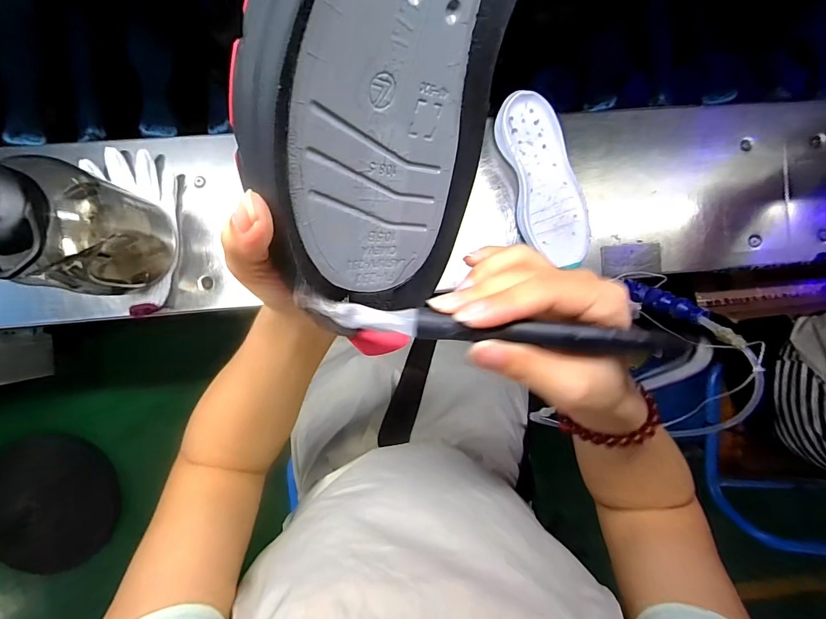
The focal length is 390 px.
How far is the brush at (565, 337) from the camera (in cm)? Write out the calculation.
Edge pixels: (297, 305), (684, 350)
Actual size across the view ≈ 17.7 cm
Size in pixels = √((684 − 297)² + (350 − 305)²) = 390 px
Distance = focal length × actual size / size in pixels = 390 × 17.7 / 390 = 17.7 cm
